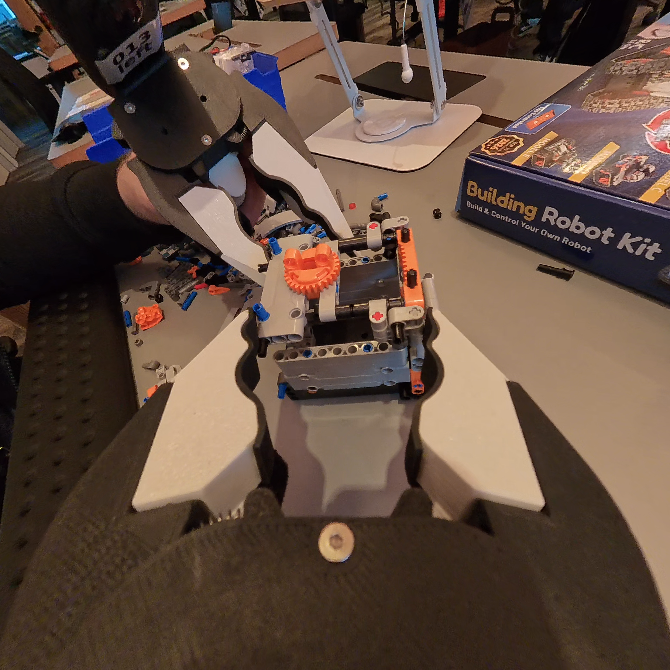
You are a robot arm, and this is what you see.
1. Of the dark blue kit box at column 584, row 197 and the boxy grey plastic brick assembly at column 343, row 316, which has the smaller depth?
boxy grey plastic brick assembly
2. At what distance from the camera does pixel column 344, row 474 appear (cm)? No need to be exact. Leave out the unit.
19
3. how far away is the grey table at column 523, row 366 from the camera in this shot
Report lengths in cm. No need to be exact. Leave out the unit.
20
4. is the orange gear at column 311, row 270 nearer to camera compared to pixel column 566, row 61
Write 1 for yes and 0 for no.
1
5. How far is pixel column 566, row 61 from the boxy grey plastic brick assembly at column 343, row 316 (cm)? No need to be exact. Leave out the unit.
237
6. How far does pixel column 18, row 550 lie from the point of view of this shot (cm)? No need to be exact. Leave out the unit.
19
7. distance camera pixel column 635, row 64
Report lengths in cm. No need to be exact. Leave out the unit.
26
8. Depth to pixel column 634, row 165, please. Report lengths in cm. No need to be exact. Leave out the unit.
19
